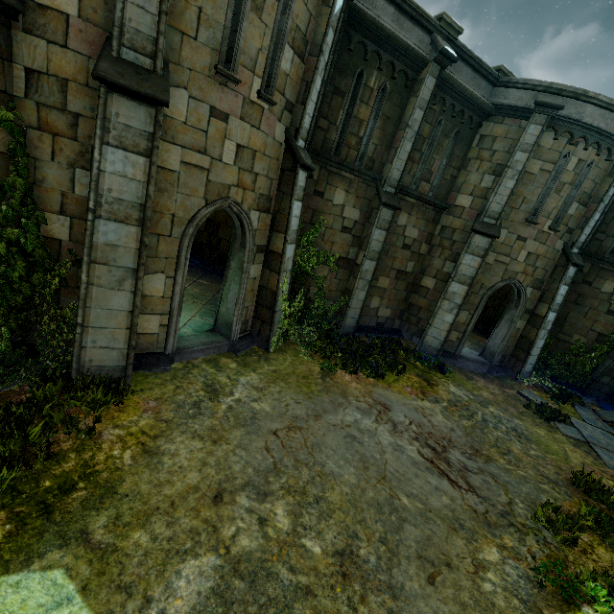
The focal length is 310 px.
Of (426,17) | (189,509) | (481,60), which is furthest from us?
(481,60)

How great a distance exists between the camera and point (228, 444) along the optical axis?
5.66m

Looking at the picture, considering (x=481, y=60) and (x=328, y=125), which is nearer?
(x=328, y=125)

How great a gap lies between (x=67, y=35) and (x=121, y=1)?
1050mm

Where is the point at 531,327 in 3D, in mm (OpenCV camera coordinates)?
(9670, 887, 13195)

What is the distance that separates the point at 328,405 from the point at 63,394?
538 centimetres

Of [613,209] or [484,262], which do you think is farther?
[613,209]

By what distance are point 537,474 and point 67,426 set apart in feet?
32.2

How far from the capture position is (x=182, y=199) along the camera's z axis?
6.28m

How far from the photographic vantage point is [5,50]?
4.67m

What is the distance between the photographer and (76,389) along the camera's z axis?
18.6 ft

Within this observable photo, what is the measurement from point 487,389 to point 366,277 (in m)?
6.50

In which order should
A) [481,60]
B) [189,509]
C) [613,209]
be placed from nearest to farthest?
[189,509] < [481,60] < [613,209]

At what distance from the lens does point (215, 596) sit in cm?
356

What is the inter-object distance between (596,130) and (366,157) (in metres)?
8.04

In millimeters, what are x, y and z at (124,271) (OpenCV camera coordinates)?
(-3353, -660, 5633)

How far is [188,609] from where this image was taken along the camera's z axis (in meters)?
3.40

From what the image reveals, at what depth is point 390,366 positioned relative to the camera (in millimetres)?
10305

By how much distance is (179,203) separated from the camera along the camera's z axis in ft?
20.6

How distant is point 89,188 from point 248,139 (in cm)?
335

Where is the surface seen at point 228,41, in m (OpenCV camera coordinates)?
(-1.51, -5.12, 5.92)

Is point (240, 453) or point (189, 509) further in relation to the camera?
point (240, 453)

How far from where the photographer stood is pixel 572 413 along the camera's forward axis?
1172cm
